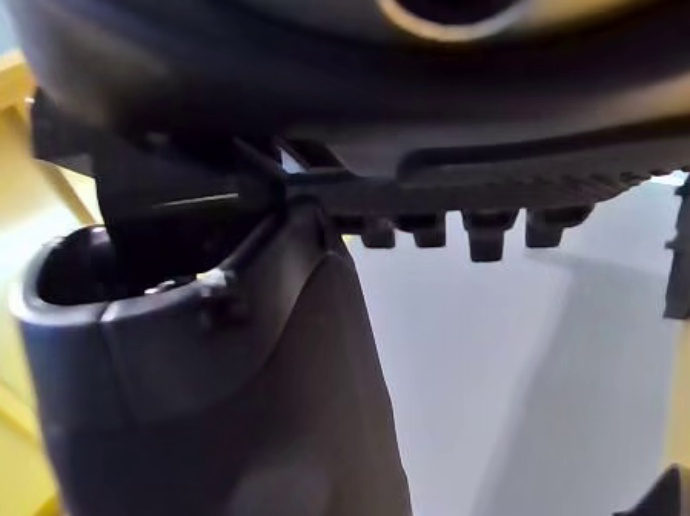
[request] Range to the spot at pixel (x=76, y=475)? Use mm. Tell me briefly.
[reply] The depth of the spot at pixel (x=76, y=475) is 57 millimeters.
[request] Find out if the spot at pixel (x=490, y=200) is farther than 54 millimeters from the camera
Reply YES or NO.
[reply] YES
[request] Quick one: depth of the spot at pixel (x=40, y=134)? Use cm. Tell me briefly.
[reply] The range from the camera to the spot at pixel (x=40, y=134) is 7.2 centimeters.
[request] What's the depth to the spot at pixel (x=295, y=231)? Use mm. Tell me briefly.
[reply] The distance between the lens and the spot at pixel (x=295, y=231) is 67 millimeters.
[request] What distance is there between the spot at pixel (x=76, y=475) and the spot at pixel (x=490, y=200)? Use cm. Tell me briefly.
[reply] Between the spot at pixel (x=76, y=475) and the spot at pixel (x=490, y=200), the distance is 7.0 centimeters.
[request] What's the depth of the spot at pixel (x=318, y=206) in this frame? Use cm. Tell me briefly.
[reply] The camera is separated from the spot at pixel (x=318, y=206) by 7.4 centimeters.
